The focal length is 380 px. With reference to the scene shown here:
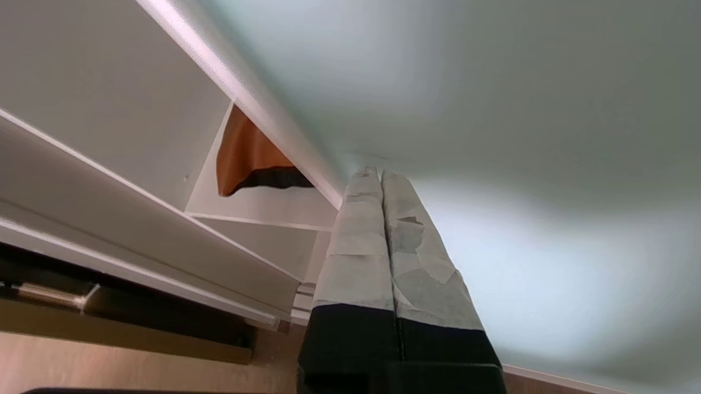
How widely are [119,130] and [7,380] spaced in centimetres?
153.0

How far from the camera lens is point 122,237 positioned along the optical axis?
54.8 cm

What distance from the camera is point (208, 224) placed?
674 mm

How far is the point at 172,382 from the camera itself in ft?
3.615

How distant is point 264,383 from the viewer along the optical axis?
100.4cm

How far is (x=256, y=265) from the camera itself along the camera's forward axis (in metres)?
0.835

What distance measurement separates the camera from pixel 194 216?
2.019 ft

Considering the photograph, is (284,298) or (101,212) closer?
(101,212)

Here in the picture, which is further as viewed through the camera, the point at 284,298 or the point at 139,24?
the point at 284,298

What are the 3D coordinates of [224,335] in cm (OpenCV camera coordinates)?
(-32.3, 35.6, 96.7)

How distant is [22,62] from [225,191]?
0.257 meters

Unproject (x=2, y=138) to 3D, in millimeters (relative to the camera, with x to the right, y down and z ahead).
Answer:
(-387, -65, 416)

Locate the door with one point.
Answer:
[525, 133]

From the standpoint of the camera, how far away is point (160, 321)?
2.605 ft

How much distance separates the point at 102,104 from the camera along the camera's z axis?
19.34 inches

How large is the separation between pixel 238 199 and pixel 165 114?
171 mm

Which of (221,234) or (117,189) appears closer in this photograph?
(117,189)

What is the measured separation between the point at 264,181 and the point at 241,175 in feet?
0.106
